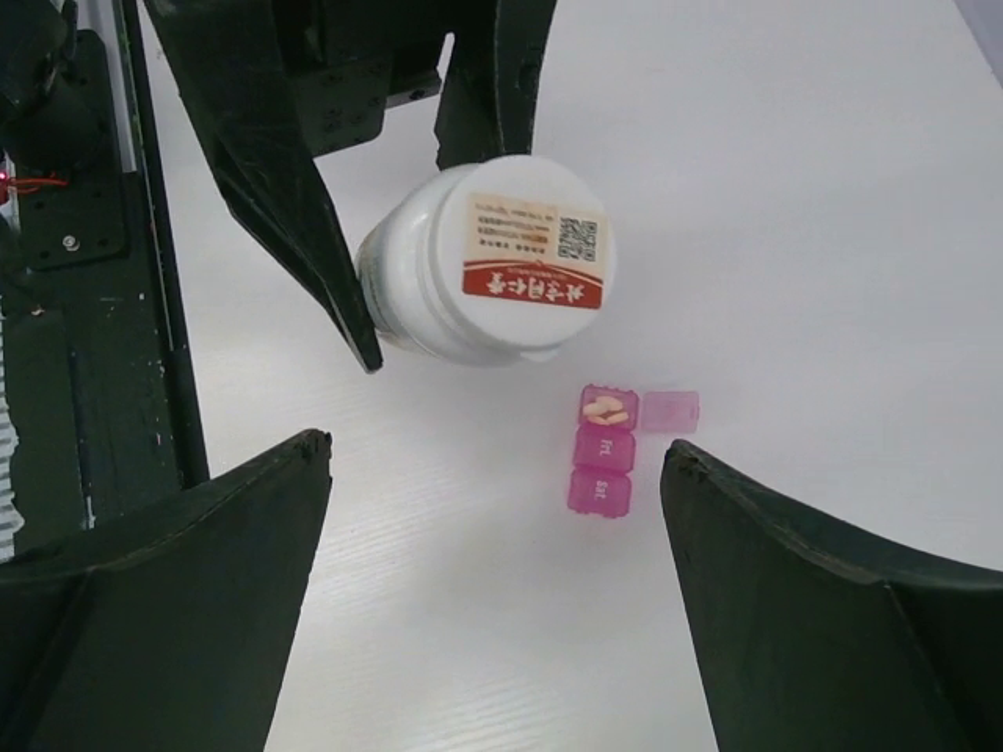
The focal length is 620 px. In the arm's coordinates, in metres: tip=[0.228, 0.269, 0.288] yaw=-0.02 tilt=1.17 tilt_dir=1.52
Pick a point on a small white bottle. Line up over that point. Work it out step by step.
Small white bottle: pixel (489, 267)
Spot straight below the gripper: (469, 521)
Error right in the image: about -0.003 m
Error up in the image: about 0.030 m
Image right, in the arm's axes = (cos(yaw), sin(yaw)) = (cos(-0.02), sin(-0.02)) = (1.000, -0.020)
Image up, in the arm's axes = (-sin(yaw), cos(yaw)) = (0.020, 1.000)
Move = error right * image right + error up * image up = -0.003 * (1.000, -0.020) + 0.030 * (0.020, 1.000) = (-0.002, 0.030) m
Goal = tip + move = (0.228, 0.269) + (-0.002, 0.030) = (0.226, 0.299) m
Length of the move = sqrt((-0.002)^2 + 0.030^2) = 0.030 m
Lined up before the move (within 0.02 m)? 0.030 >= 0.02, so no
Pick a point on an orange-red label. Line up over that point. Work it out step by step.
Orange-red label: pixel (530, 251)
Spot straight below the gripper: (469, 521)
Error right in the image: about 0.005 m
Error up in the image: about 0.034 m
Image right, in the arm's axes = (cos(yaw), sin(yaw)) = (cos(-0.02), sin(-0.02)) = (1.000, -0.020)
Image up, in the arm's axes = (-sin(yaw), cos(yaw)) = (0.020, 1.000)
Move = error right * image right + error up * image up = 0.005 * (1.000, -0.020) + 0.034 * (0.020, 1.000) = (0.006, 0.034) m
Goal = tip + move = (0.228, 0.269) + (0.006, 0.034) = (0.234, 0.303) m
Length of the move = sqrt(0.006^2 + 0.034^2) = 0.035 m
Lined up before the move (within 0.02 m)? 0.035 >= 0.02, so no
